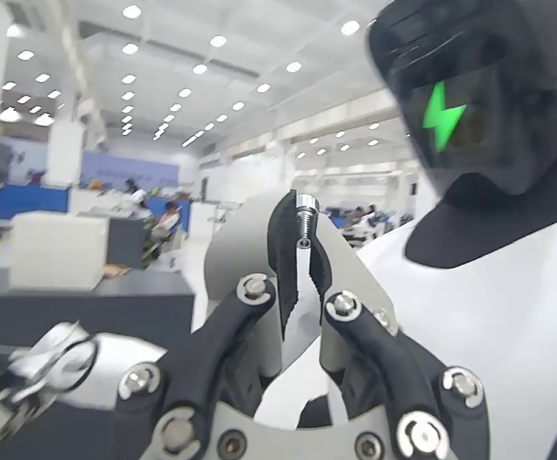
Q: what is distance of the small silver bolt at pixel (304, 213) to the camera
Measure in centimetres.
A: 12.5 centimetres.
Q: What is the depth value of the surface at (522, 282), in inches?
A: 9.6 inches.
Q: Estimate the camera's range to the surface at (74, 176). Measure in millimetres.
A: 6761 millimetres.
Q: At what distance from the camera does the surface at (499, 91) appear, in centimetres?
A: 24.8 centimetres.
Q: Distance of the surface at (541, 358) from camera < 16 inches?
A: Yes.
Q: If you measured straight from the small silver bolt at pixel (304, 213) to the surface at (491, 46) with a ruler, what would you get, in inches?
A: 9.3 inches.
